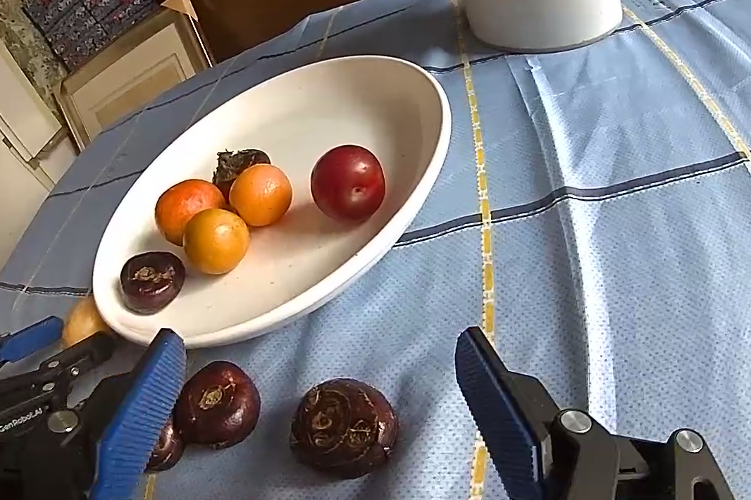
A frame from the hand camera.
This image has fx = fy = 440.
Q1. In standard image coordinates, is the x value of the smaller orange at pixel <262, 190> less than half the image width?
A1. Yes

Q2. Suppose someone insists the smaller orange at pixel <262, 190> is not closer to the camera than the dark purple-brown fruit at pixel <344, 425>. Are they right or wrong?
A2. Right

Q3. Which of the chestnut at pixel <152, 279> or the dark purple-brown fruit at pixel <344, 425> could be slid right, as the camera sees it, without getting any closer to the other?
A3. The dark purple-brown fruit

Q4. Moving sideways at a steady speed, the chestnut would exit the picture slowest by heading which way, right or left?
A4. Right

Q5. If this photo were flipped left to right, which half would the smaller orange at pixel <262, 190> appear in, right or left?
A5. Right

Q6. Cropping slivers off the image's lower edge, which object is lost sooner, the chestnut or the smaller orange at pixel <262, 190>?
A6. The chestnut

